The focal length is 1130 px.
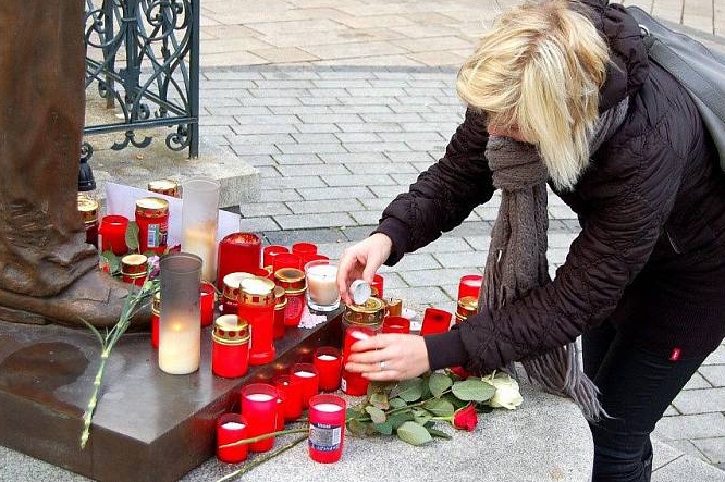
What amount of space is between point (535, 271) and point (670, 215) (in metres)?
0.32

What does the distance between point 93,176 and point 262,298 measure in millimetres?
2058

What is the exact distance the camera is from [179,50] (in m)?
4.86

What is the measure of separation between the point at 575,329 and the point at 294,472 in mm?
664

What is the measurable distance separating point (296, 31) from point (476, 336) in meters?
5.99

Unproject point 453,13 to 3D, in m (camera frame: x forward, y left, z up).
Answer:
(8.97, -0.72, 1.80)

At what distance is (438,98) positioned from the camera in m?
7.01

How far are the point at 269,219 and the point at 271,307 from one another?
2612mm

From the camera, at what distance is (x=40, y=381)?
91.1 inches

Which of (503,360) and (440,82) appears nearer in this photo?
(503,360)

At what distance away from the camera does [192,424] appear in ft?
7.42

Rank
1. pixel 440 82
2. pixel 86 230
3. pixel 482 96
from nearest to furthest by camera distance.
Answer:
pixel 482 96, pixel 86 230, pixel 440 82

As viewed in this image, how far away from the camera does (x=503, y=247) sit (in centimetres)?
260

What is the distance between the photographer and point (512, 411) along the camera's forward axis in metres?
2.62

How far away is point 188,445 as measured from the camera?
2.27 meters

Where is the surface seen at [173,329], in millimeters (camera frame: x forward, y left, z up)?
(2375, 396, -185)

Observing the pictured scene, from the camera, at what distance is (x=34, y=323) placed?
2.56m

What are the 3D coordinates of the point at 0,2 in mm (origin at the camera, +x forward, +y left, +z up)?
(2224, 708, 466)

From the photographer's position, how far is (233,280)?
2639mm

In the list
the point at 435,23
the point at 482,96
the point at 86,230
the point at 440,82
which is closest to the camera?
the point at 482,96

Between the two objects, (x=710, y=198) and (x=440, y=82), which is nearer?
(x=710, y=198)

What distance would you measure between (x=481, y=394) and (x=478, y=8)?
707 centimetres

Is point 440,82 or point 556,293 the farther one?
point 440,82
